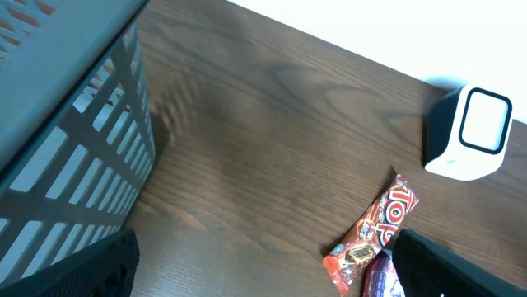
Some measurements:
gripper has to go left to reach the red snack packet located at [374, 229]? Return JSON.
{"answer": false}
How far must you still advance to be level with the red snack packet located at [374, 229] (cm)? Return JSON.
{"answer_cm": 19.9}
